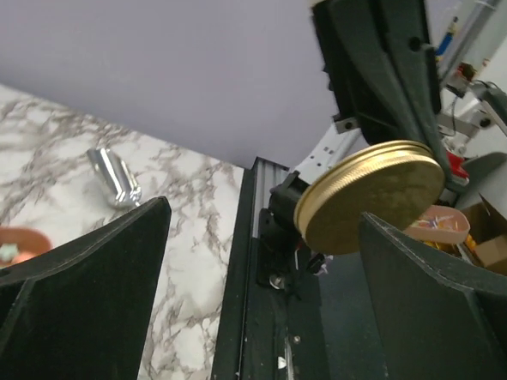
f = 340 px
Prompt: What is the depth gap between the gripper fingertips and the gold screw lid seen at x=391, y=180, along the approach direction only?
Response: 0.8 in along the approach axis.

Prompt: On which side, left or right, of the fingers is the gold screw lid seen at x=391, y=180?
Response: right

